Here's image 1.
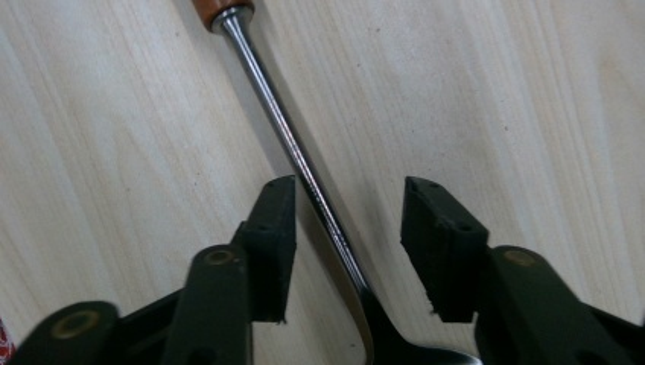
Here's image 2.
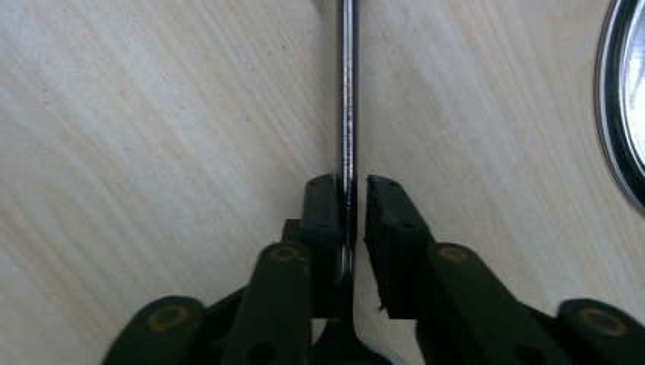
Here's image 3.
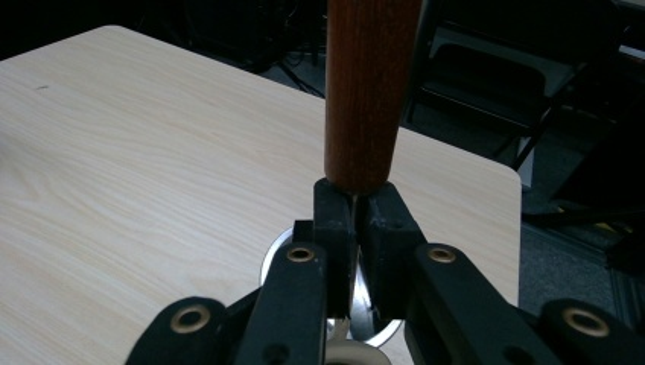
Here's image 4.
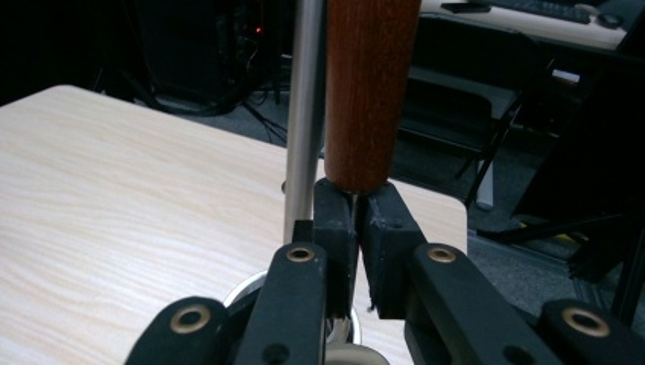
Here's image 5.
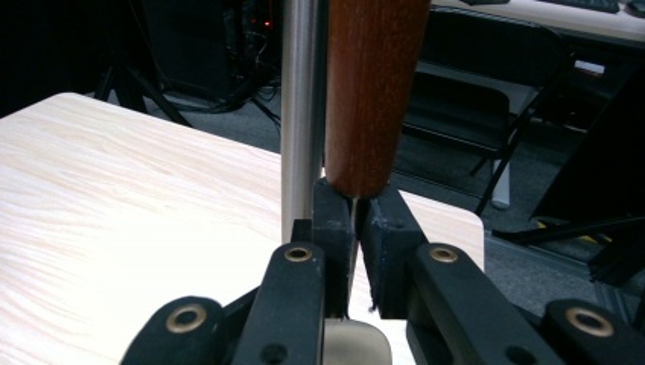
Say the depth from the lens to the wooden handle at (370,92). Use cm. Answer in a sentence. It's 7.2 cm away.
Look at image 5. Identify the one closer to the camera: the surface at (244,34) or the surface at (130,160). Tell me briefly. Closer: the surface at (130,160)
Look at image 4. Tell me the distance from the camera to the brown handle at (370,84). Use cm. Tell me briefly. 7.5 cm, roughly.
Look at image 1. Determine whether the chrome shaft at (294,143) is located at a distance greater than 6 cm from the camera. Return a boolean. True
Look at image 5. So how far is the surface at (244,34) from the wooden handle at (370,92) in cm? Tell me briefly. Best guess: 191.2 cm.
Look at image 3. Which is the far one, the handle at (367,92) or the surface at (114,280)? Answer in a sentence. The surface at (114,280), it's more distant.
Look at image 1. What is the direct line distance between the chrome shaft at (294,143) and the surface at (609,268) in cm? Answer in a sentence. The distance is about 13.8 cm.
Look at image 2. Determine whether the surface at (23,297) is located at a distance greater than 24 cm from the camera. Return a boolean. False
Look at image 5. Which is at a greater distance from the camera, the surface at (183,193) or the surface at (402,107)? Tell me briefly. the surface at (183,193)
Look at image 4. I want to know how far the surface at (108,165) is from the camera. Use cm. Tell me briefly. 50.2 cm or so.
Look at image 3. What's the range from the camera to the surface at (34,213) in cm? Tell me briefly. About 34.8 cm.
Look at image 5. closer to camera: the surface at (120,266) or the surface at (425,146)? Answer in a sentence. The surface at (120,266) is closest.
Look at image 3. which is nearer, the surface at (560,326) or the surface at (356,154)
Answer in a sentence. Pretty sure it's the surface at (560,326).
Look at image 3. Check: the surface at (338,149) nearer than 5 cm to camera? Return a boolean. False
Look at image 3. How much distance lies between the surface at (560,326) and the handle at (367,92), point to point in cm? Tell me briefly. Around 5.7 cm, point to point.
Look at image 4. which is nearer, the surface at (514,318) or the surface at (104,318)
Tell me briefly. The surface at (514,318), I think.
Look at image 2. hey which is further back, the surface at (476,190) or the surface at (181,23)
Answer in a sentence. The farther one is the surface at (476,190).
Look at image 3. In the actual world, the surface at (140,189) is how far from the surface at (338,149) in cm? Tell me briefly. Best guess: 37.4 cm.
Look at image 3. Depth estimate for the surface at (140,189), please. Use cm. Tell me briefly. Looks like 38.9 cm.
